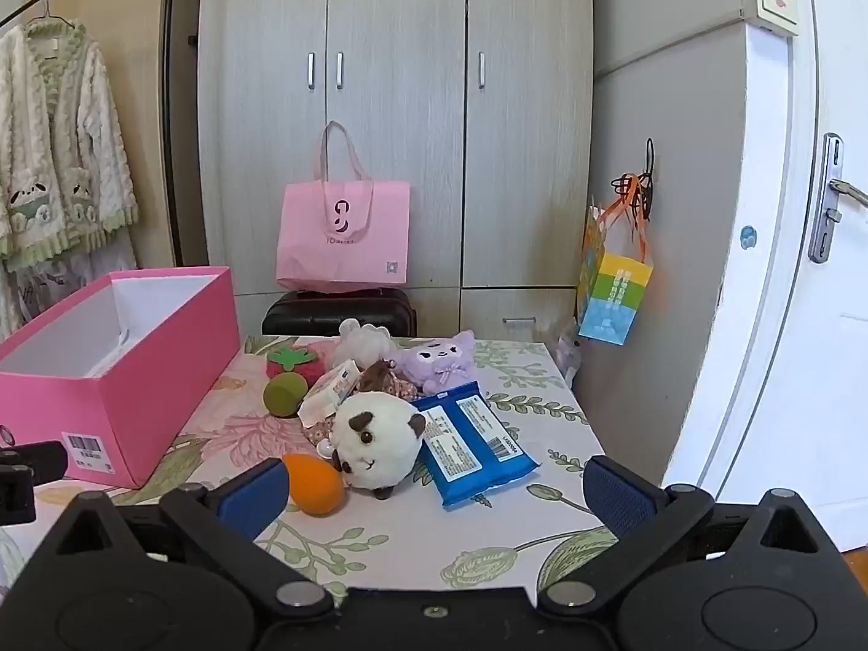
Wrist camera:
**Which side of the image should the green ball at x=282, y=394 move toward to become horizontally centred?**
right

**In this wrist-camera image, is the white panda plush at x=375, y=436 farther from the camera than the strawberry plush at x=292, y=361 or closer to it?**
closer

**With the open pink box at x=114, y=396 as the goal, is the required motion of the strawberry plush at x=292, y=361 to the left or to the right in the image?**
left

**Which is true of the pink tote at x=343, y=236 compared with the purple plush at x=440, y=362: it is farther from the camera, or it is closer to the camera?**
farther

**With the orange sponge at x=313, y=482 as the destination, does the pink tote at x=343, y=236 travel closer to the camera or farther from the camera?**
closer

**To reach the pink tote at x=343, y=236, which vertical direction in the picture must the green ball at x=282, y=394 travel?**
up

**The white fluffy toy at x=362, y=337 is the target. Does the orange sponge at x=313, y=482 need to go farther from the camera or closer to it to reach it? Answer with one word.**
farther

